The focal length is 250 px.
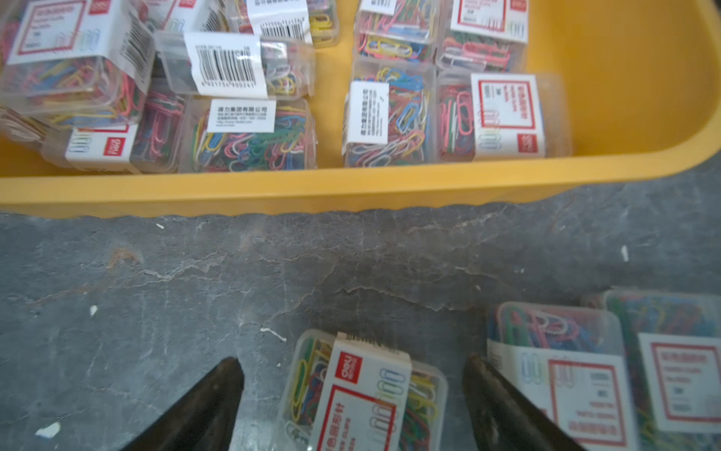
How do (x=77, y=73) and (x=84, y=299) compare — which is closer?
(x=77, y=73)

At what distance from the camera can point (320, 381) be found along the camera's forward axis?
0.376 feet

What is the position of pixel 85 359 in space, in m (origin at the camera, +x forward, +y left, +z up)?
(0.134, 0.143, -0.067)

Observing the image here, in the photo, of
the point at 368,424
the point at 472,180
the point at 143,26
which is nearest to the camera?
the point at 472,180

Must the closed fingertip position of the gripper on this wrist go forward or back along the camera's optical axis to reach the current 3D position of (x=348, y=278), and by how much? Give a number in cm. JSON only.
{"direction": "forward", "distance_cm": 4.9}

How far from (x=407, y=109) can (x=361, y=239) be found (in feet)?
0.241

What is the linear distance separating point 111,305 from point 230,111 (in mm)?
121

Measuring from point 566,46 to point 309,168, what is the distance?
16.9 centimetres

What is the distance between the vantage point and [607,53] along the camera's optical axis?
0.129 m

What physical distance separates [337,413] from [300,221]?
9.2 cm

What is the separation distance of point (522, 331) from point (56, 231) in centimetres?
26.0

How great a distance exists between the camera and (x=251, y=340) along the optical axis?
0.136 m

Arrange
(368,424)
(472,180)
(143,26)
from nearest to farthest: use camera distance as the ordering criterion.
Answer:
1. (472,180)
2. (368,424)
3. (143,26)

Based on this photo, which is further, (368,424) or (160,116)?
(160,116)

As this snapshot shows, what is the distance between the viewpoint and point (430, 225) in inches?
5.97

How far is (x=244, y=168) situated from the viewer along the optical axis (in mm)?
134

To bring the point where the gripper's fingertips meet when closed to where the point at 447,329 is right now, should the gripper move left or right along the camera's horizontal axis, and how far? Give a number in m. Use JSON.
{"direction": "right", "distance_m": 0.051}

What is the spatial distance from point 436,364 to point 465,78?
14.8 centimetres

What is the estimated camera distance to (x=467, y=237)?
0.150m

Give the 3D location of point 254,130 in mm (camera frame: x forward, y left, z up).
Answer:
(134, 52, 46)

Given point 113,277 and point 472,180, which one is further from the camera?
point 113,277

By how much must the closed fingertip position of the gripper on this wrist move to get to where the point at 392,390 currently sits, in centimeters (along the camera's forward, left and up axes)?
(1.5, -1.7, -1.7)

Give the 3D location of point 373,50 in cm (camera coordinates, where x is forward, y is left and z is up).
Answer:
(15.6, -1.2, 10.0)

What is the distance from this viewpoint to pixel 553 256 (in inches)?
5.78

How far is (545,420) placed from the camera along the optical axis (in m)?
0.064

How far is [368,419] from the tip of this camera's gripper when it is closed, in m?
0.031

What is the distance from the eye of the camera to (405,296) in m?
0.142
